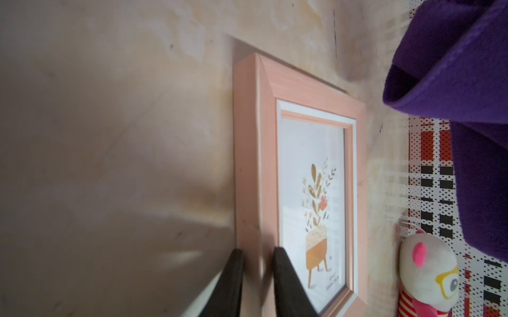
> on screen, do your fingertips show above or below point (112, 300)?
above
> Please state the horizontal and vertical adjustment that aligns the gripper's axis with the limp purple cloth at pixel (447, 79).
0.119 metres right, then 0.078 metres up
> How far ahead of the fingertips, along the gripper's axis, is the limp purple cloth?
0.056 metres
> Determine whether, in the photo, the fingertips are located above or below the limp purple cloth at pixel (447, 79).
below
